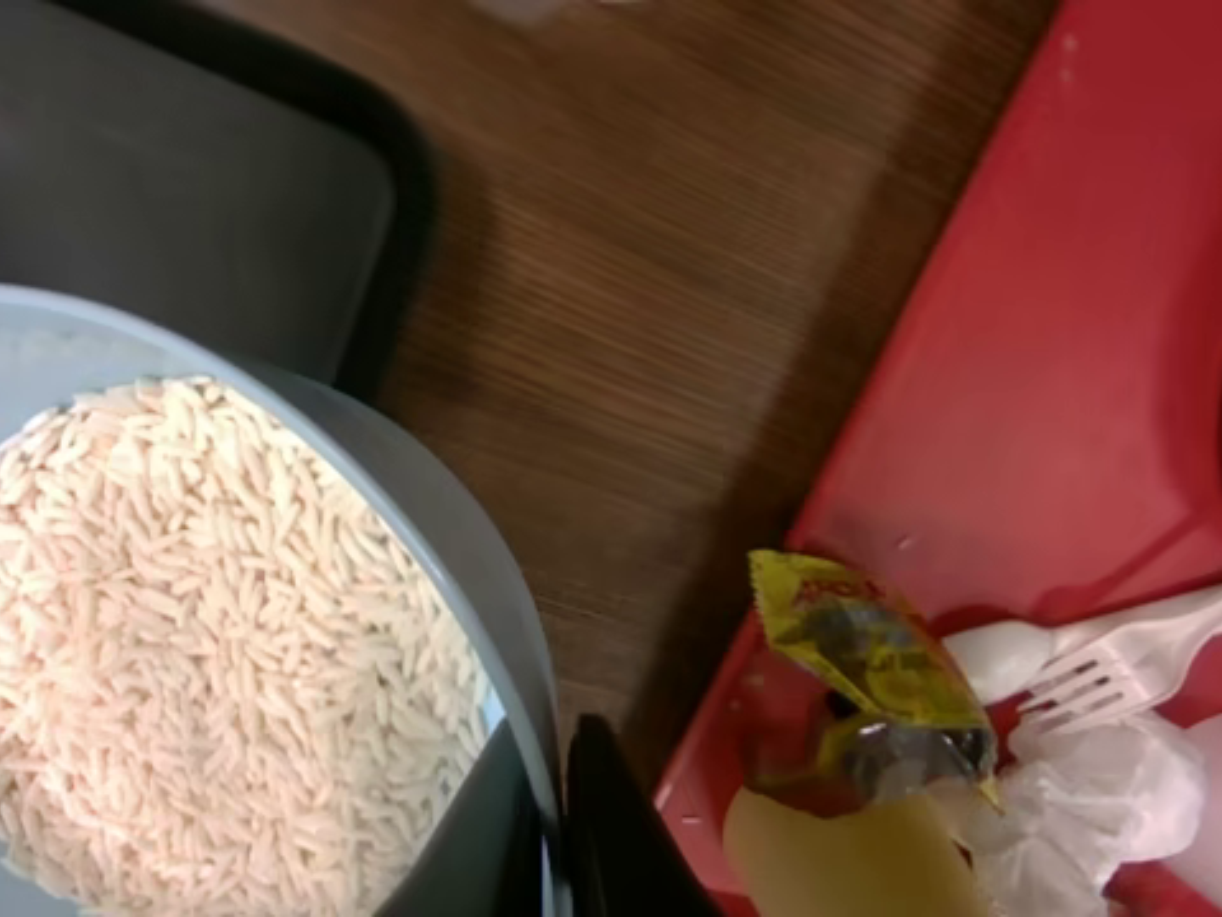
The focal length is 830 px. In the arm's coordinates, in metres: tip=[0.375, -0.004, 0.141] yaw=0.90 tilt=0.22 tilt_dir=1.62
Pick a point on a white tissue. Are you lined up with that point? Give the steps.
White tissue: at (1101, 785)
Where the gripper would land: (469, 420)
Gap right in the image ≈ 0.210 m
Gap up in the image ≈ -0.127 m
Image right, in the arm's axes = (cos(yaw), sin(yaw)) = (cos(0.90), sin(0.90)) = (0.622, 0.783)
Image up, in the arm's axes = (-sin(yaw), cos(yaw)) = (-0.783, 0.622)
Move = gap right × image right + gap up × image up = 0.210 × (0.622, 0.783) + (-0.127) × (-0.783, 0.622) = (0.230, 0.085) m
New position = tip + move = (0.375, -0.004) + (0.230, 0.085) = (0.605, 0.081) m
Distance to move = √(0.230² + 0.085²) = 0.245 m
Lined up (within 0.02 m)? 0.245 ≥ 0.02, so no
